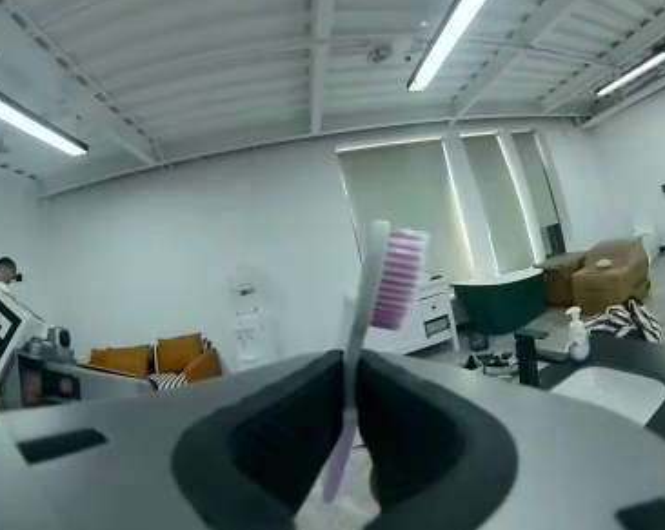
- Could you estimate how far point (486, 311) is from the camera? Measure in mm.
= 2729
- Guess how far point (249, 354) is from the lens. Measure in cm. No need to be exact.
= 267
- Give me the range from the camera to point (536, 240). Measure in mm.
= 3359
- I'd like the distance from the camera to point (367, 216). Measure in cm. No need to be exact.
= 318
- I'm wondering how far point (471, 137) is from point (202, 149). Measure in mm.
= 3589
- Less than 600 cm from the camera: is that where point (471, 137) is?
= Yes.
